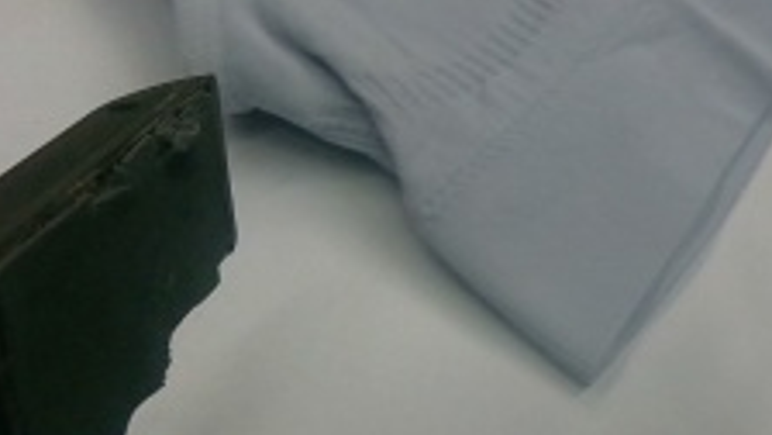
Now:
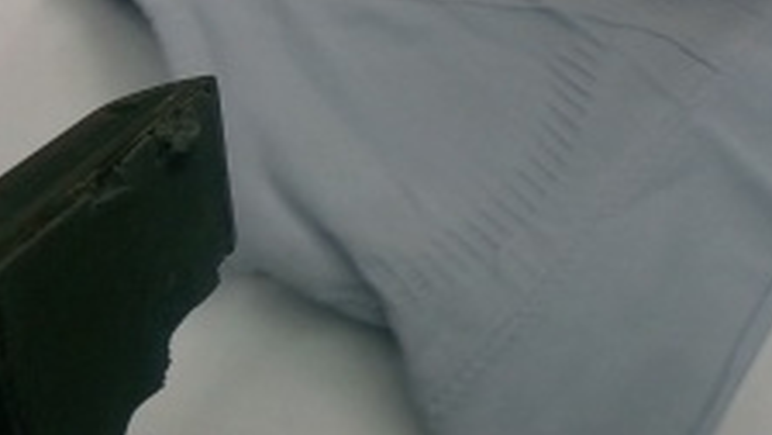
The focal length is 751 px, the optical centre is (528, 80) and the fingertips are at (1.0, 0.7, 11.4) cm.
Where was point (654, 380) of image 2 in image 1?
[644, 200]
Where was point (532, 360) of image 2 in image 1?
[523, 171]
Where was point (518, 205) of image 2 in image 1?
[502, 50]
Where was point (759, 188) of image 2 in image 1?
[734, 47]
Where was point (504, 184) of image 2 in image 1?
[488, 35]
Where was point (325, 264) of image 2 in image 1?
[316, 87]
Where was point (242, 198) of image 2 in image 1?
[234, 31]
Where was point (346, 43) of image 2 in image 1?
out of view
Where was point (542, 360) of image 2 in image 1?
[533, 172]
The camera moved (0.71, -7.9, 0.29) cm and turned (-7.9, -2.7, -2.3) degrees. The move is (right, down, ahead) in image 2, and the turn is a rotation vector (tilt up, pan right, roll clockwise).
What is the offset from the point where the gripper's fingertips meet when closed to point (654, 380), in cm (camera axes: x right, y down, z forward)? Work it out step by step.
Match in image 1: (644, 200)
Lens distortion: small
Without the rotation = (644, 200) rotated by (7.9, 2.7, 2.3) degrees = (676, 101)
Parallax in y = 101 − 380 = -279 px
Pixels from centre = 101 − 80 = 21 px
Depth = (focal length × move down − pixels from centre × move ahead) / parallax = (751 × (-7.9) − 21 × 0.29) / (-279) = (-5932.9 − 6.09) / (-279) = -5938.99 / (-279) = 21.3 cm
Right of the camera = (x − centre x) × depth / focal length = (654 − 528) × 21.3 / 751 = 3.6 cm
Down from the camera = (y − centre y) × depth / focal length = (380 − 80) × 21.3 / 751 = 8.5 cm
From the fingertips = (right, down, depth) − fingertips = (3.6, 8.5, 21.3) − (1.0, 0.7, 11.4) = (2.6, 7.8, 9.9) cm
Would the fingertips close on that exact spot? no
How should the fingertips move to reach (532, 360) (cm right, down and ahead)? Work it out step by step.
Match in image 1: (523, 171)
Lens distortion: small
Without the rotation = (523, 171) rotated by (7.9, 2.7, 2.3) degrees = (557, 67)
Parallax in y = 67 − 360 = -293 px
Pixels from centre = 67 − 80 = -13 px
Depth = (focal length × move down − pixels from centre × move ahead) / parallax = (751 × (-7.9) − (-13) × 0.29) / (-293) = (-5932.9 − (-3.77)) / (-293) = -5929.13 / (-293) = 20.2 cm
Right of the camera = (x − centre x) × depth / focal length = (532 − 528) × 20.2 / 751 = 0.1 cm
Down from the camera = (y − centre y) × depth / focal length = (360 − 80) × 20.2 / 751 = 7.5 cm
From the fingertips = (right, down, depth) − fingertips = (0.1, 7.5, 20.2) − (1.0, 0.7, 11.4) = (-0.9, 6.8, 8.8) cm
Would the fingertips close on that exact spot? no
